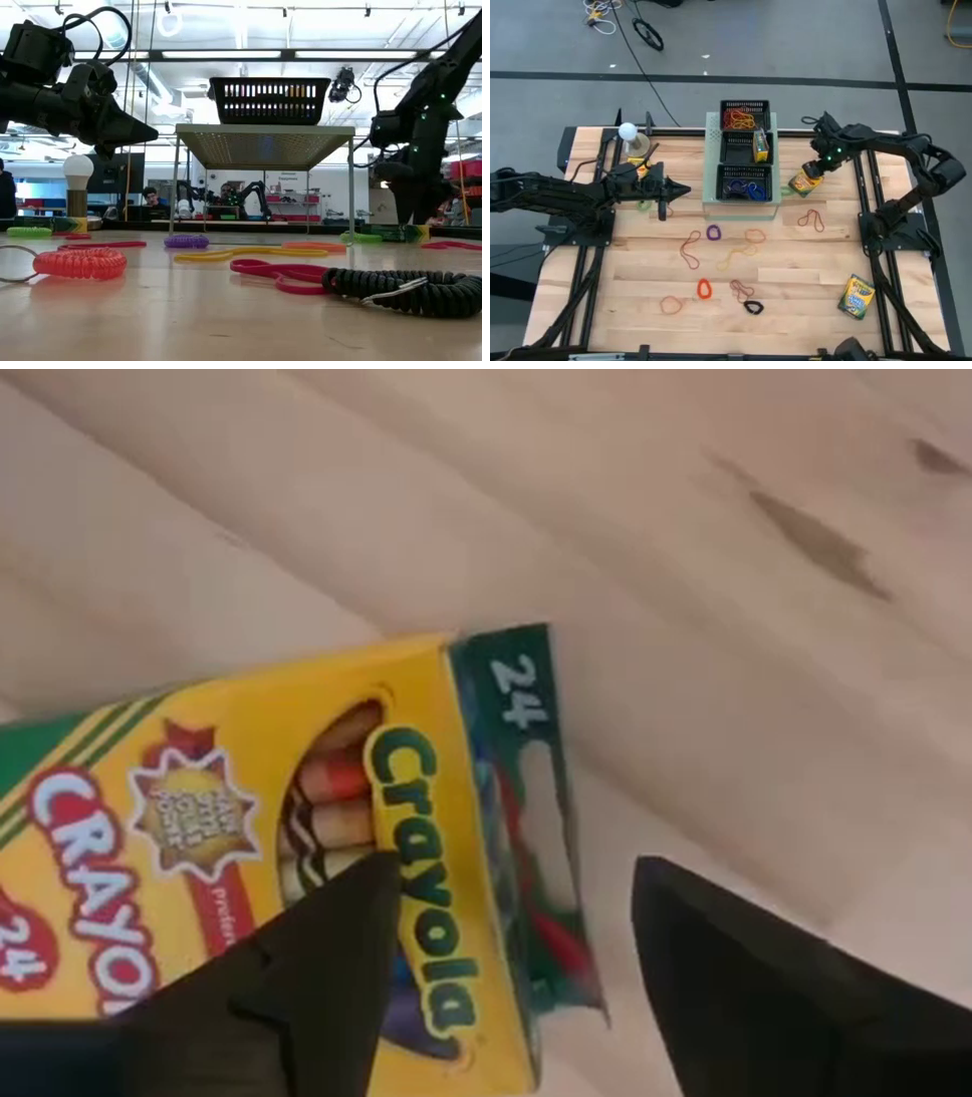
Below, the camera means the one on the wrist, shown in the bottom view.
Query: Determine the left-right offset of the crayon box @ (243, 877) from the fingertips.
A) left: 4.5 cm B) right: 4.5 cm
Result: A
